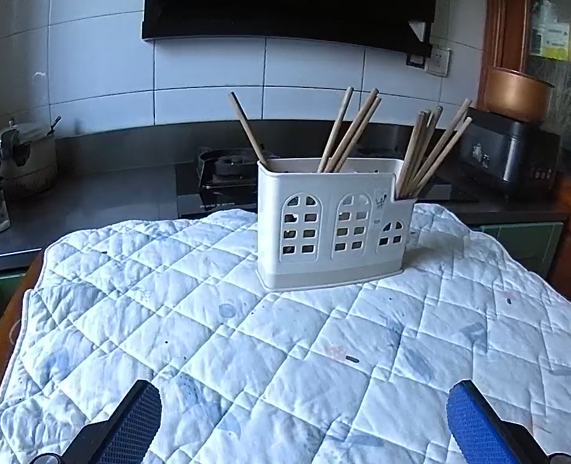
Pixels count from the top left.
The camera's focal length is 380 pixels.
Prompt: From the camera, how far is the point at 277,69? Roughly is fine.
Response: That's 110cm.

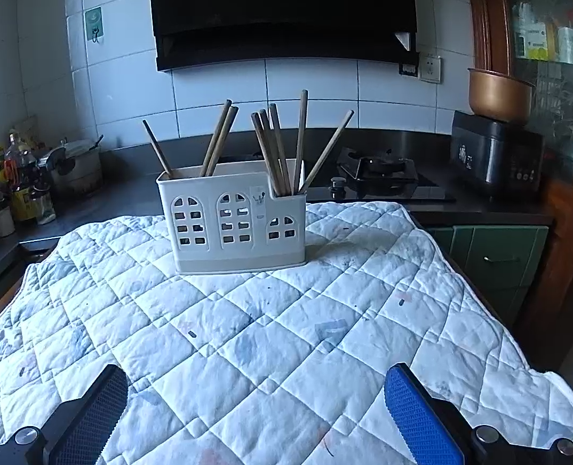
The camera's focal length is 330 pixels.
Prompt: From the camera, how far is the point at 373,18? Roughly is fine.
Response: That's 93cm.

